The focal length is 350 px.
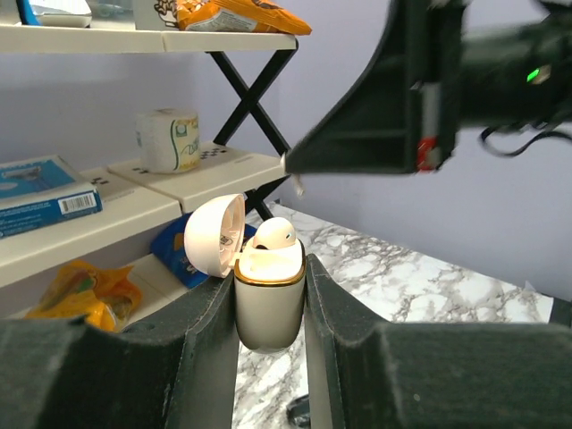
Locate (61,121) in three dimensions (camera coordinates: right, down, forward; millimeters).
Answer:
(-378, -161, 576)

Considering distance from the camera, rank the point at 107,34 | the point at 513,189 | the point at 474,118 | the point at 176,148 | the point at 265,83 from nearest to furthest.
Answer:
the point at 474,118 < the point at 107,34 < the point at 176,148 < the point at 265,83 < the point at 513,189

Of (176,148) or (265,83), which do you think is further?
(265,83)

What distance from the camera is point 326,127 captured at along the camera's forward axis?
219 mm

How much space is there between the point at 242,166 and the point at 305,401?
375 mm

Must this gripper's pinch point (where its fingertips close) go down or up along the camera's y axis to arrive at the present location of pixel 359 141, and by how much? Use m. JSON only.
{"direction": "up", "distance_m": 0.066}

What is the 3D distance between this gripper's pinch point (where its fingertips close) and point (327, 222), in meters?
0.782

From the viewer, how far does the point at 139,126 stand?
1.839ft

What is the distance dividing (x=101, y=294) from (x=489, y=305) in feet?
2.158

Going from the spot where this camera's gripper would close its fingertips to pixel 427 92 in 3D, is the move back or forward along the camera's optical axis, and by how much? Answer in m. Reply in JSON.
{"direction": "forward", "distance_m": 0.038}

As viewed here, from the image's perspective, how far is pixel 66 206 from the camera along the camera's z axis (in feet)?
1.350

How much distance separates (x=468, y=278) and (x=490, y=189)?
0.184 m

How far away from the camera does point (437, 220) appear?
2.572 ft

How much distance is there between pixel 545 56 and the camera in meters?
0.176

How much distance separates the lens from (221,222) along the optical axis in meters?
0.107

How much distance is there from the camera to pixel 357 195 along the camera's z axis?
0.900 metres

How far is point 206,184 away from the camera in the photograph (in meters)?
0.523

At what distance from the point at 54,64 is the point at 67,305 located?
0.377 meters

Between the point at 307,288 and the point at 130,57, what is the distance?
68.3 centimetres

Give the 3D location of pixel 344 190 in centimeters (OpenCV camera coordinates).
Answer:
(14.8, -7.4, 92.3)

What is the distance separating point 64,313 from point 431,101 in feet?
1.645

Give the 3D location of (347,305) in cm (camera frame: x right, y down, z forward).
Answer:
(1.5, 2.2, 9.0)

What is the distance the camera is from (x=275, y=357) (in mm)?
521

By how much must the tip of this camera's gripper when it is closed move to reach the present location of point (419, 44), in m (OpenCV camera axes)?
(0.074, -0.108, 0.029)

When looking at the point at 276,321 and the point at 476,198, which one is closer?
the point at 276,321

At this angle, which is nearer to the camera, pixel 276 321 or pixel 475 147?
pixel 276 321

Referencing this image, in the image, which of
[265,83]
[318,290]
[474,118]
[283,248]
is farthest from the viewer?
[265,83]
